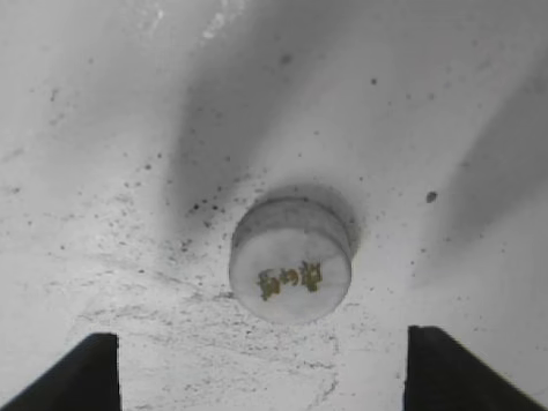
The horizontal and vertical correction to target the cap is 0.006 m to the right and 0.020 m up.
